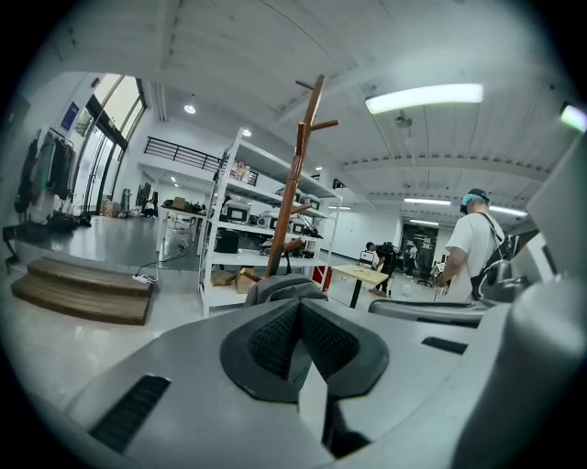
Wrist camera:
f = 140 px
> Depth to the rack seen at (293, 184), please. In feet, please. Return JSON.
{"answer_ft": 1.2}
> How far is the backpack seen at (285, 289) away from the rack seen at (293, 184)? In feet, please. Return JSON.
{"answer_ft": 0.9}
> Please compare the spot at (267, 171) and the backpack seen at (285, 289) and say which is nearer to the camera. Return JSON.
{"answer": "backpack seen at (285, 289)"}
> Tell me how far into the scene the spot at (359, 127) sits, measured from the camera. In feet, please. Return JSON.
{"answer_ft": 5.8}
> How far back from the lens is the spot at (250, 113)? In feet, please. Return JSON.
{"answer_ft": 5.3}
